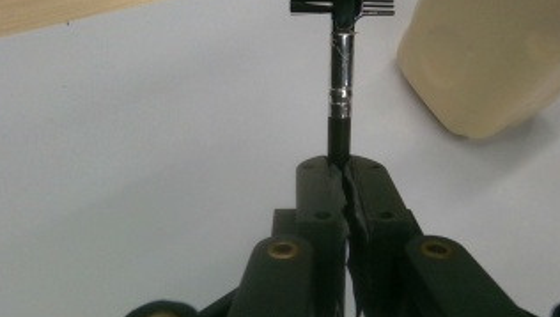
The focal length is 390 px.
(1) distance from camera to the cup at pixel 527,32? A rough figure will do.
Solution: 15 cm
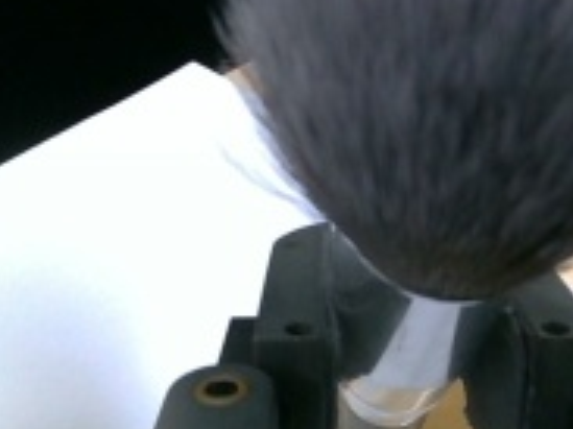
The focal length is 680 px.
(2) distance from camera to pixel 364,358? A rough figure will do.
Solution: 9 cm
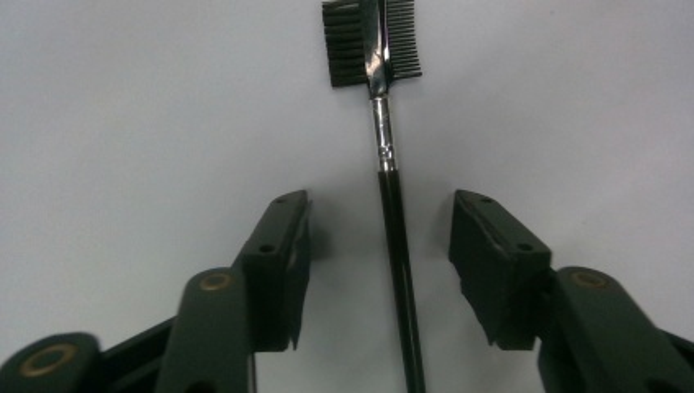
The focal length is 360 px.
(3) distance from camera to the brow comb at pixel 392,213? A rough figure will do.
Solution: 10 cm
